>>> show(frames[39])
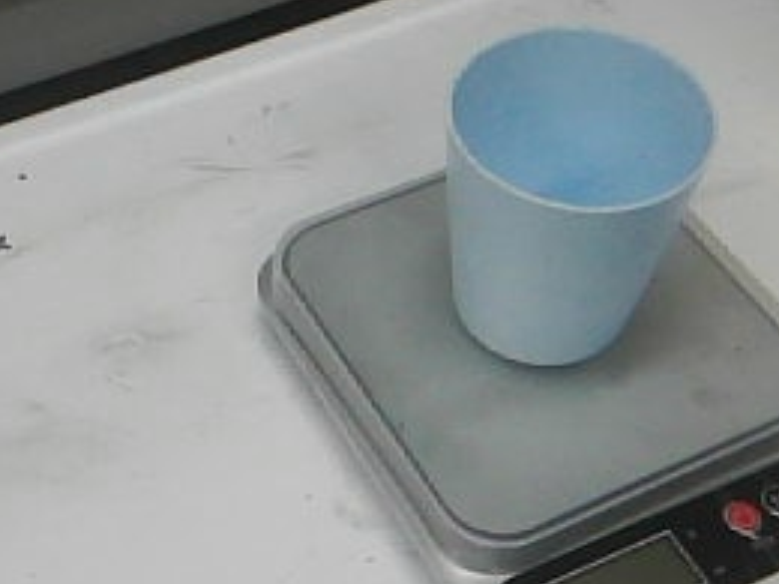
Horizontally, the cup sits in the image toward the right.
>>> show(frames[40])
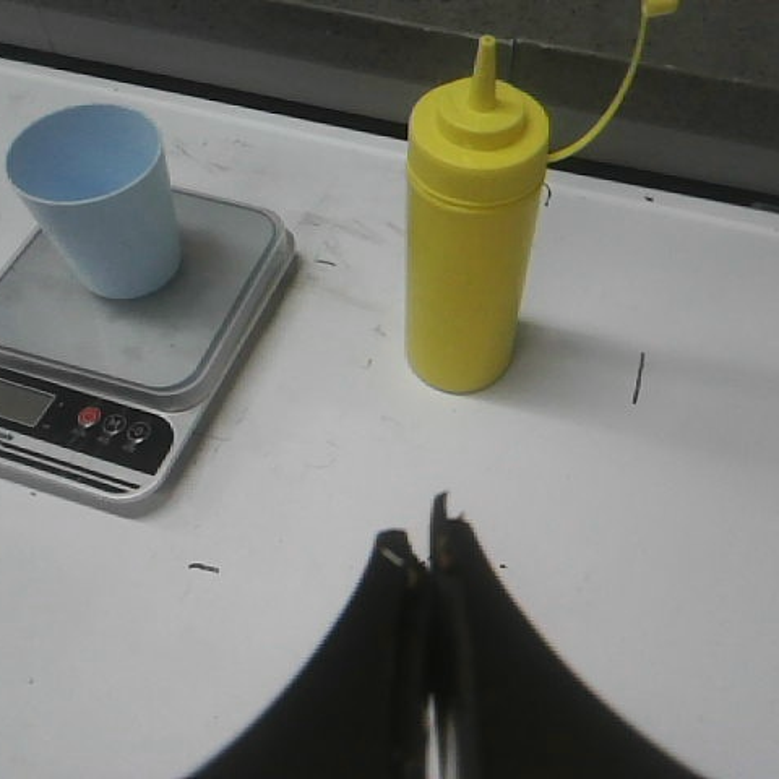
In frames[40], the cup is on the left.
